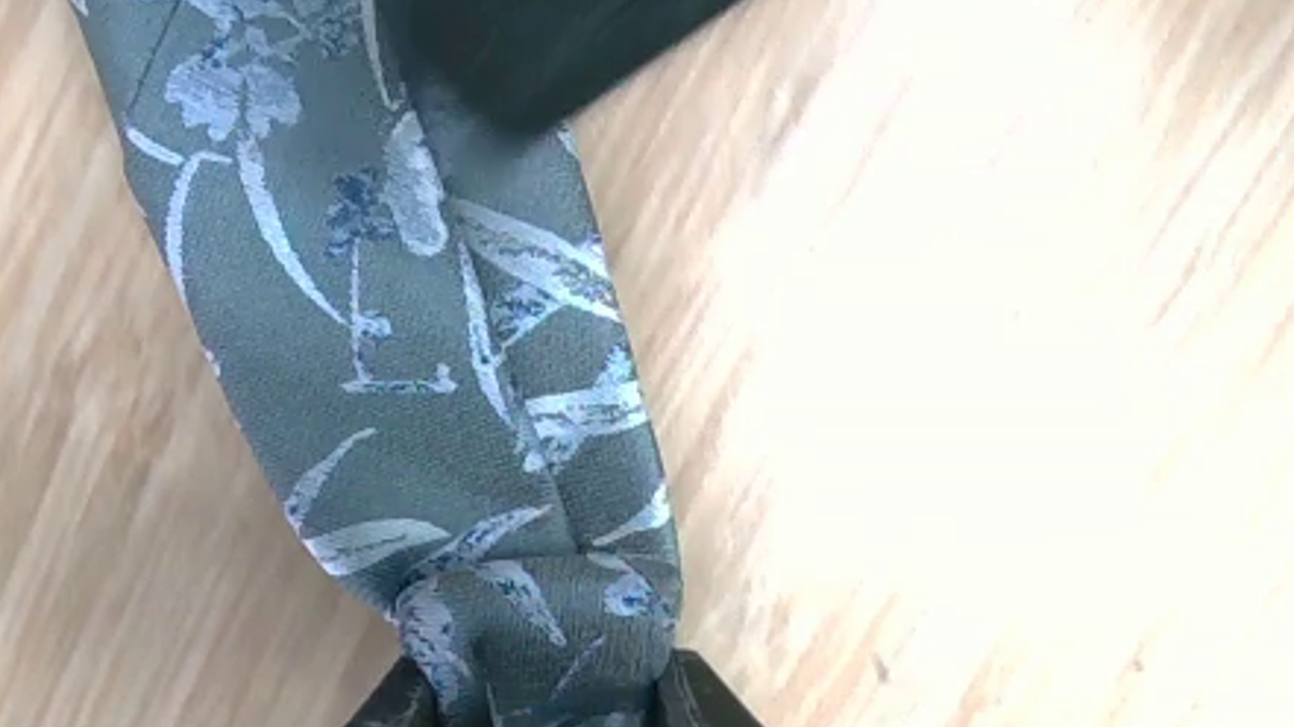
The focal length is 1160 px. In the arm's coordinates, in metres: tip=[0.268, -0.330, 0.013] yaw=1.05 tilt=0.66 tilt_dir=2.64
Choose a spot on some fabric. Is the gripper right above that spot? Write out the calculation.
Fabric: at (388, 268)
Where the gripper would land: (557, 657)
Error right in the picture ≈ -0.019 m
Error up in the picture ≈ 0.049 m
Picture right, in the arm's axes = (cos(yaw), sin(yaw)) = (cos(1.05), sin(1.05)) = (0.498, 0.867)
Picture up, in the arm's axes = (-sin(yaw), cos(yaw)) = (-0.867, 0.498)
Move = error right × picture right + error up × picture up = -0.019 × (0.498, 0.867) + 0.049 × (-0.867, 0.498) = (-0.052, 0.008) m
Goal = tip + move = (0.268, -0.330) + (-0.052, 0.008) = (0.216, -0.322) m
Length of the move = √((-0.052)² + 0.008²) = 0.053 m
Lined up (within 0.02 m)? 0.053 ≥ 0.02, so no
